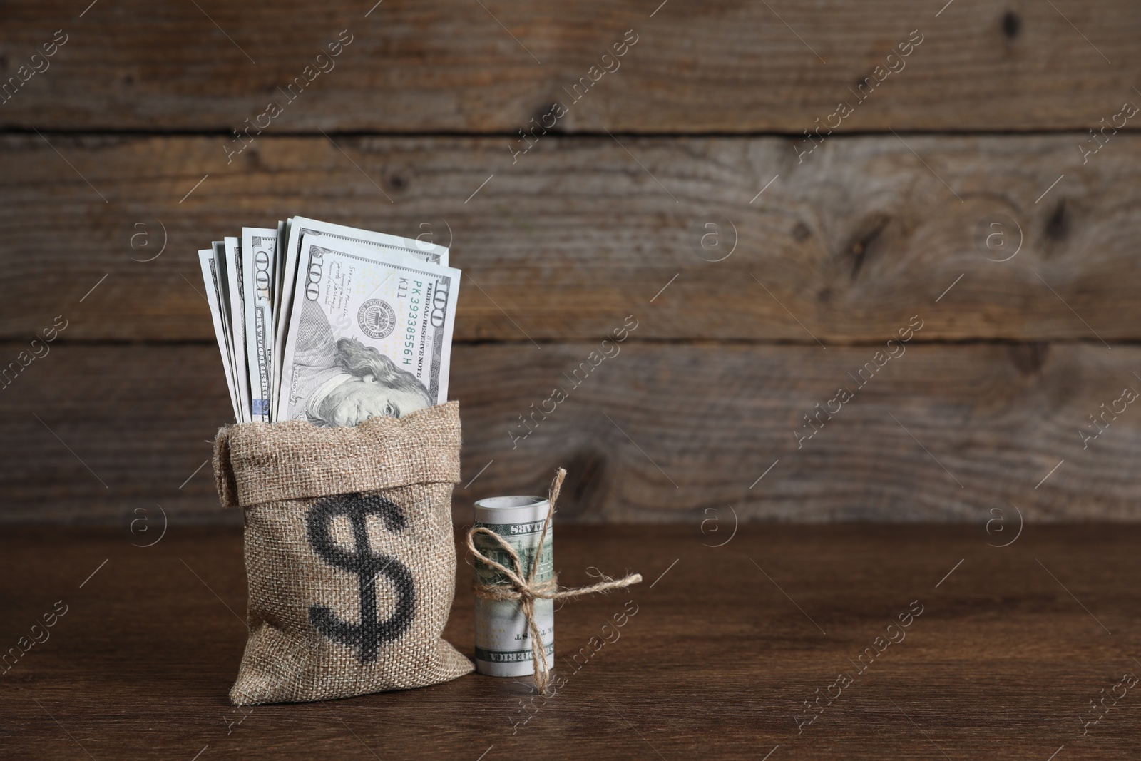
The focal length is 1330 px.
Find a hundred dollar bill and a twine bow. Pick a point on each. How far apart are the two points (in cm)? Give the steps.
Hundred dollar bill: pixel (342, 235), depth ≈ 53.0 cm
Twine bow: pixel (532, 587), depth ≈ 52.6 cm
Gap in the image plane ≈ 15.8 cm
Depth gap = 53.0 − 52.6 = 0.4 cm
Total distance = √(gap in the image plane² + depth gap²) = √(15.8² + 0.4²) = 15.8 cm
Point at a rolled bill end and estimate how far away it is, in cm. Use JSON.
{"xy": [509, 613], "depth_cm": 52.9}
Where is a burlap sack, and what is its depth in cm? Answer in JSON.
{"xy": [344, 553], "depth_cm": 50.8}
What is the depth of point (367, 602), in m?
0.508
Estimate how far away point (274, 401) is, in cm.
52.0
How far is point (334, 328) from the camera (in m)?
0.529
